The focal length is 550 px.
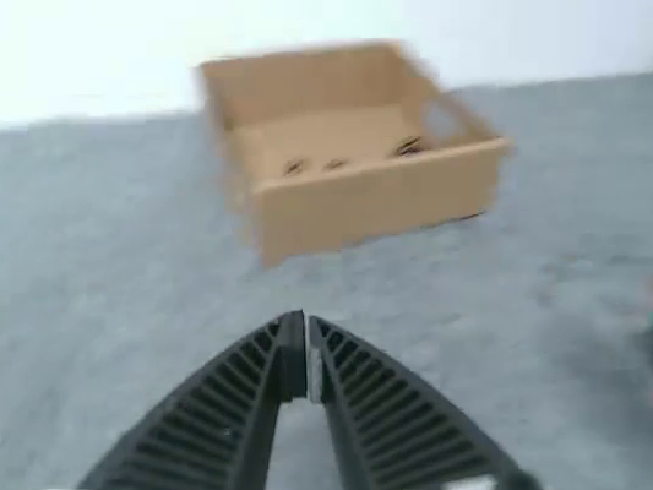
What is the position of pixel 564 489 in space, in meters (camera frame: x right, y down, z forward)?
(0.120, 0.123, 0.280)

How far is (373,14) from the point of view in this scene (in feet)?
1.744

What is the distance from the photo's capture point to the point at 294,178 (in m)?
0.353

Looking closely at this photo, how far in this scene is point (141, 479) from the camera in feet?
0.272

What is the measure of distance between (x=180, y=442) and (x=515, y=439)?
0.252 meters

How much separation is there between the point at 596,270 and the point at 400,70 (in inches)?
10.55

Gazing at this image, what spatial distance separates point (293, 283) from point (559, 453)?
0.186 metres

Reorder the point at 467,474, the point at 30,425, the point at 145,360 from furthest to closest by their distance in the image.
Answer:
the point at 145,360
the point at 30,425
the point at 467,474

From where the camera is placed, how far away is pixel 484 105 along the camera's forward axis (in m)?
0.563

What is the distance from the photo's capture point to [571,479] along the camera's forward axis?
0.930 ft

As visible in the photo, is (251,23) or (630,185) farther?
(251,23)

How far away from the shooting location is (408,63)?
52.0 cm

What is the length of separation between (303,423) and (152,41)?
374 mm

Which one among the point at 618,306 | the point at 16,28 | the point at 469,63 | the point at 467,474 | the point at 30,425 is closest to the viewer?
the point at 467,474

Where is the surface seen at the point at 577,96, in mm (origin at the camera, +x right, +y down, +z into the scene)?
(270, -160, 588)

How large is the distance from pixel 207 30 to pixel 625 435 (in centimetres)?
45.4

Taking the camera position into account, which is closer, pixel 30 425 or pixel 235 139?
pixel 30 425

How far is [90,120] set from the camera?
51.4cm

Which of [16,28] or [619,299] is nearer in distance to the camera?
[619,299]

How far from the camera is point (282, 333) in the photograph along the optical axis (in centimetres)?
12.4

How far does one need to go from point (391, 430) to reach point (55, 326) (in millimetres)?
300

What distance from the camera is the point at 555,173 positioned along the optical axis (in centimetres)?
47.9

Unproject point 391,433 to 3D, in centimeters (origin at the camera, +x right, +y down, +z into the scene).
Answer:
(1.1, 3.1, 9.2)
